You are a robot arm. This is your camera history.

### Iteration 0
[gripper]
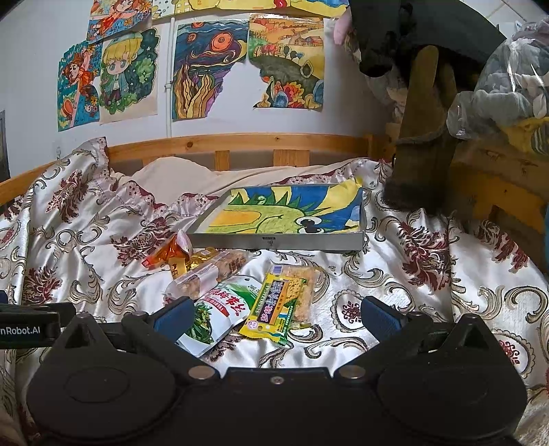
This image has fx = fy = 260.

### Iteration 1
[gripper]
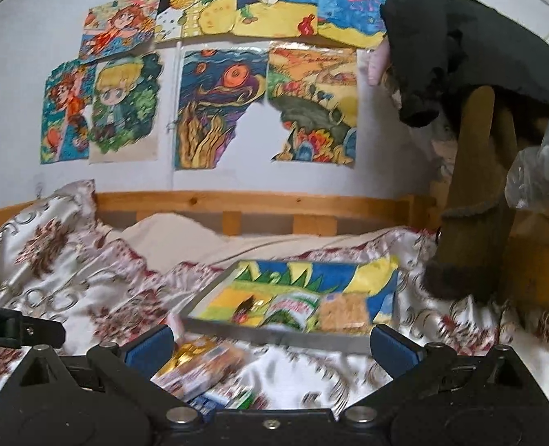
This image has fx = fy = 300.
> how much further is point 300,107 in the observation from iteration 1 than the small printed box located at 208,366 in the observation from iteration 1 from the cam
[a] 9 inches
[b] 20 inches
b
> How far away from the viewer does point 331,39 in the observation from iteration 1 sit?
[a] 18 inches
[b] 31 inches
b

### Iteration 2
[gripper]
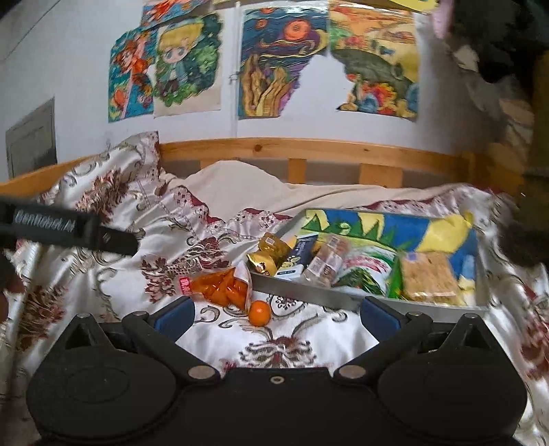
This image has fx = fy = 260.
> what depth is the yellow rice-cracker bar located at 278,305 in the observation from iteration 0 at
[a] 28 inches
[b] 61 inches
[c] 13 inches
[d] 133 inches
c
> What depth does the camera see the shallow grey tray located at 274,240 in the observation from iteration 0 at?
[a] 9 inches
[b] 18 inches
b
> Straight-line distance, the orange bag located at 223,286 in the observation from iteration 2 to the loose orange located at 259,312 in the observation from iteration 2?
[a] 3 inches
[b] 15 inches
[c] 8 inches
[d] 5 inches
a
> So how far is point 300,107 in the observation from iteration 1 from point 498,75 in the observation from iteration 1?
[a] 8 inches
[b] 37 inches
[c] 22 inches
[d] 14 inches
c
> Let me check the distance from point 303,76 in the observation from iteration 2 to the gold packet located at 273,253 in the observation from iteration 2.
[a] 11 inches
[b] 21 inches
b
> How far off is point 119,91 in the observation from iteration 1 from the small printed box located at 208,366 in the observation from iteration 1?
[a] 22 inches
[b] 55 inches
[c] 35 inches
c
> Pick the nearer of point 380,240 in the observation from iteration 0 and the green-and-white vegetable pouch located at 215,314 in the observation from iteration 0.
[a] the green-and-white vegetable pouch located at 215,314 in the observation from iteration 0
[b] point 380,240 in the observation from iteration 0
a
